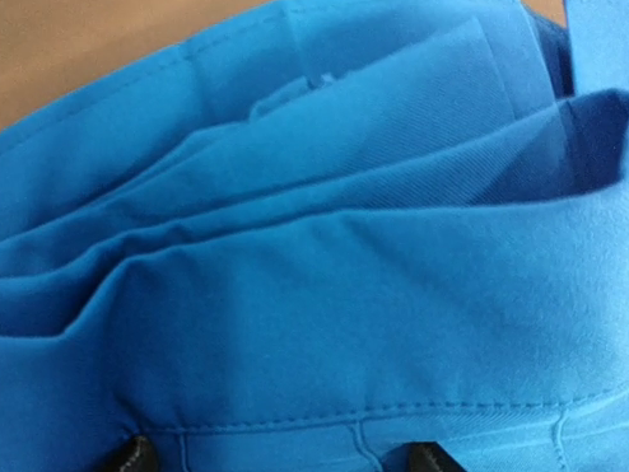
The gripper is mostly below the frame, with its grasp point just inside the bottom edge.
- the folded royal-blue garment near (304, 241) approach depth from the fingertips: 18 mm
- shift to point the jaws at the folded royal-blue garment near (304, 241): 5 mm right and 50 mm up
